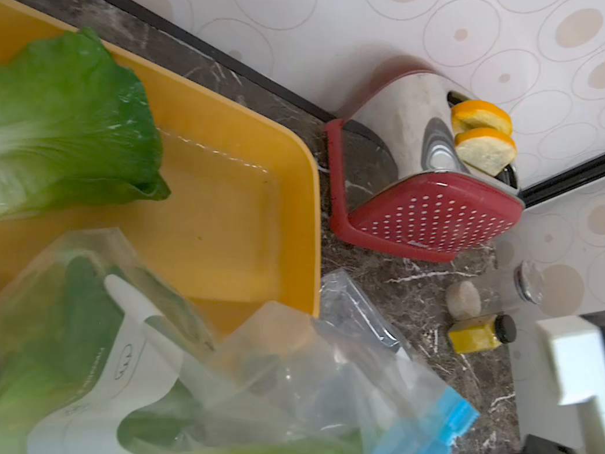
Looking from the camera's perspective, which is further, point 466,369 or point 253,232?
point 466,369

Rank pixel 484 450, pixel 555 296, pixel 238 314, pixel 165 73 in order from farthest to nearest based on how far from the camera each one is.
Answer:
pixel 555 296 → pixel 484 450 → pixel 238 314 → pixel 165 73

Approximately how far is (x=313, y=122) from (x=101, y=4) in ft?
0.892

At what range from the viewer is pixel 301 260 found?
460mm

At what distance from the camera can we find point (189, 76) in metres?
0.525

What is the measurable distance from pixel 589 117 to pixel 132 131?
704 millimetres

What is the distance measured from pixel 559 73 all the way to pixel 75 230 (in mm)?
656

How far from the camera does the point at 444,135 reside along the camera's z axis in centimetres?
45.7

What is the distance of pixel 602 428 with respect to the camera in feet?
0.441

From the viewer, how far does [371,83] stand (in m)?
0.619

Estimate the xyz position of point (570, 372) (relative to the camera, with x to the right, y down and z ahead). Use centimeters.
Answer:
(11.0, 5.6, 13.9)

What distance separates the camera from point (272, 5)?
21.00 inches

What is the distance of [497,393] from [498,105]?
487 mm

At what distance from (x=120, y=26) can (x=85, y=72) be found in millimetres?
192

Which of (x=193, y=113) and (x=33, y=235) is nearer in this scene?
(x=33, y=235)

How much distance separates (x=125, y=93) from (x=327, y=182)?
30.6cm

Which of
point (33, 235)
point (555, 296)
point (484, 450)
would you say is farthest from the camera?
point (555, 296)

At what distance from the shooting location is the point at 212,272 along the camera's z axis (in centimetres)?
44.9

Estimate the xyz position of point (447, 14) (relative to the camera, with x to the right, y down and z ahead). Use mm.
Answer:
(194, -261, 512)

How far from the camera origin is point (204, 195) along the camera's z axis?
1.556 ft

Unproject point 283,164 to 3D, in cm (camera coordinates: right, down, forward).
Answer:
(-1.8, -7.2, 51.0)

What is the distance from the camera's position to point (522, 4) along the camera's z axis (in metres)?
0.484
